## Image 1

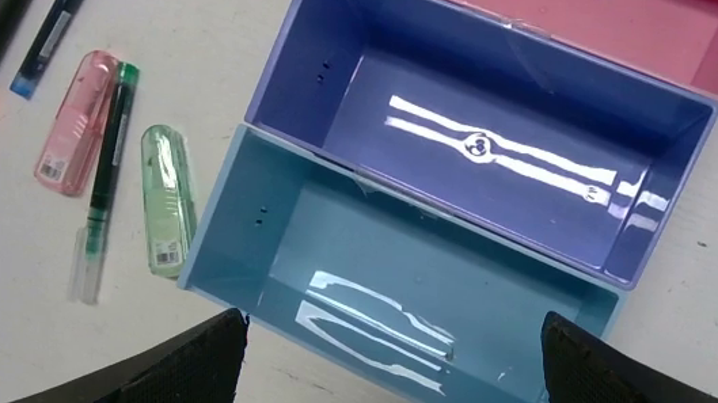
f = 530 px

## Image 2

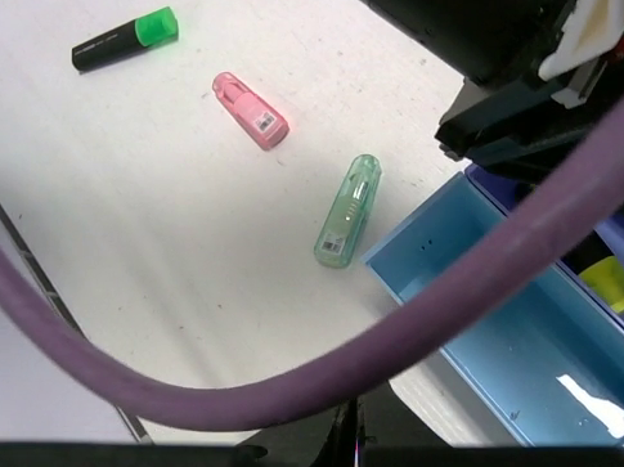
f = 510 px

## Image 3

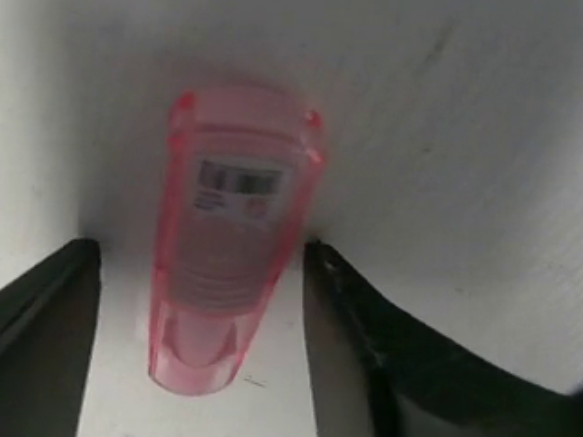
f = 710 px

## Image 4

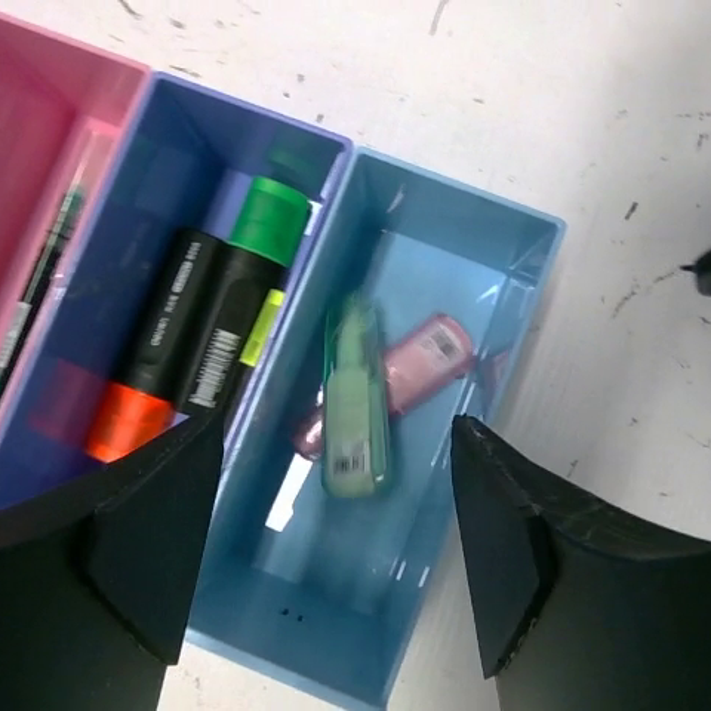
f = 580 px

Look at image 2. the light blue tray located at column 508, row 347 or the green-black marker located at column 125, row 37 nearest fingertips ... light blue tray
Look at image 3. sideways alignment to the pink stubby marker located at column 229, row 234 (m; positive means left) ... -0.006
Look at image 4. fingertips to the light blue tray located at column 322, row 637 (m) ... 0.100
